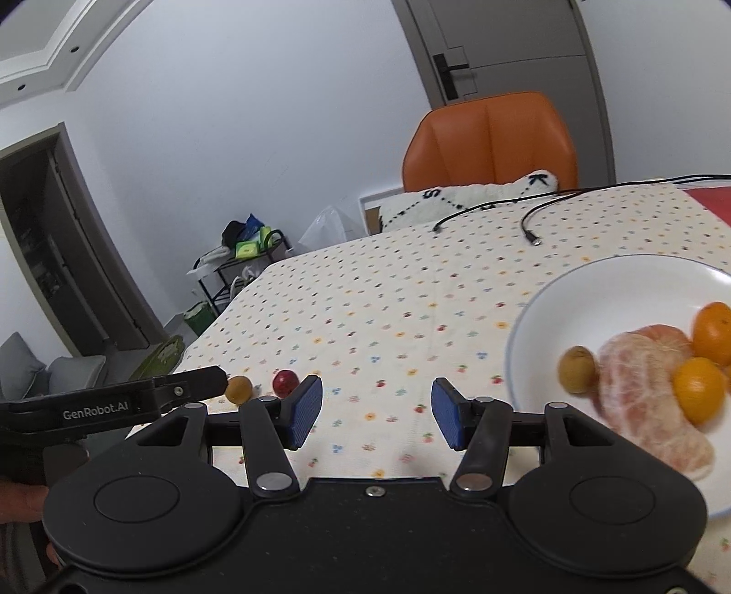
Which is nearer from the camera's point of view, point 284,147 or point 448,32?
point 448,32

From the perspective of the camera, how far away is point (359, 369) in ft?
0.93

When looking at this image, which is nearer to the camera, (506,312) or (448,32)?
(506,312)

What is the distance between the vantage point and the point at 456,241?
42.8 cm

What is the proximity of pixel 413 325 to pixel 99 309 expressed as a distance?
3.34 meters

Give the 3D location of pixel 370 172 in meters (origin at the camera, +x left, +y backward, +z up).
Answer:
(0.028, -1.681, 0.670)

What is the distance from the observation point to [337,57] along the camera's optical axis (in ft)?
4.47

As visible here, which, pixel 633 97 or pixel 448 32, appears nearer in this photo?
pixel 633 97

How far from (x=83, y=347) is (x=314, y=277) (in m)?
3.53

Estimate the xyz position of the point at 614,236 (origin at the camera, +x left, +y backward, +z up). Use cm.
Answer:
(-26.3, -30.6, 7.2)

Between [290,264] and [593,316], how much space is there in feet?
1.56

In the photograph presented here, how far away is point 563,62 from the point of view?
114.6cm

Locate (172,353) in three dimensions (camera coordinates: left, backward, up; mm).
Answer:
(1520, -2208, -382)

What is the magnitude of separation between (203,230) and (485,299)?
2.20 meters

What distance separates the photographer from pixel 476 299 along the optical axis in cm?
30.8

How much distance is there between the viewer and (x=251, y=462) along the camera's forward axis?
6.2 centimetres

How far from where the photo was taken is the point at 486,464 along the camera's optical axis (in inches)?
2.47

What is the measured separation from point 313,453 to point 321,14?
6.064ft

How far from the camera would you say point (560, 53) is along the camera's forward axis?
112.3 centimetres

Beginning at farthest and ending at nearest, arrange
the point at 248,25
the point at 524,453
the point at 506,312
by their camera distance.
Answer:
the point at 248,25 → the point at 506,312 → the point at 524,453

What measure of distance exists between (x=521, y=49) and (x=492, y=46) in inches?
5.53

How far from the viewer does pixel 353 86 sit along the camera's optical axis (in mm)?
1442

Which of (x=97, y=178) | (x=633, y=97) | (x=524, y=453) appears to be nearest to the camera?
(x=524, y=453)
